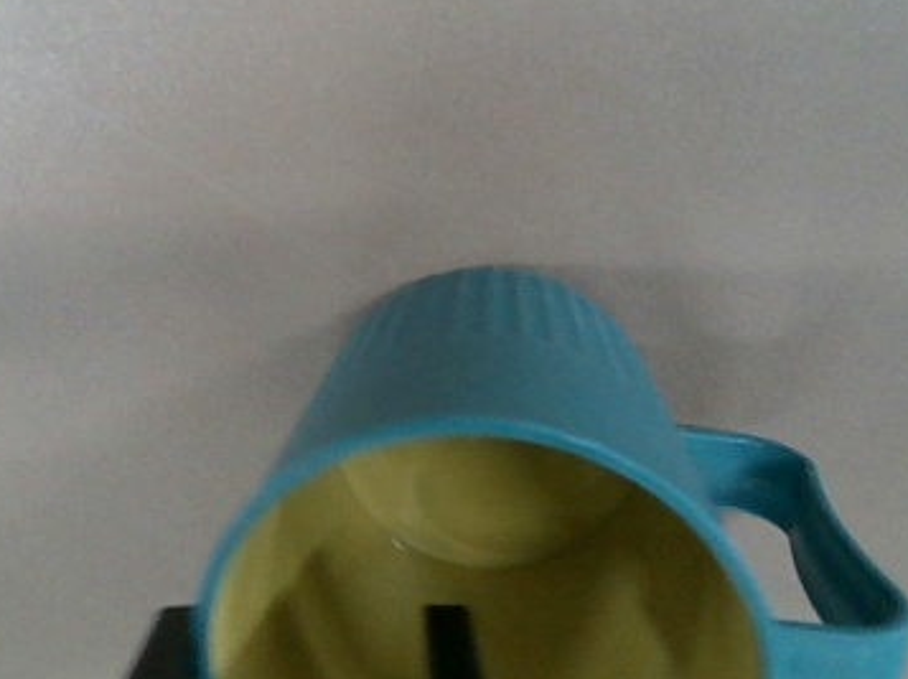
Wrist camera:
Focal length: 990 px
cup pixel: (499, 553)
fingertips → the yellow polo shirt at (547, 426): not in this picture
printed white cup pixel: not in this picture
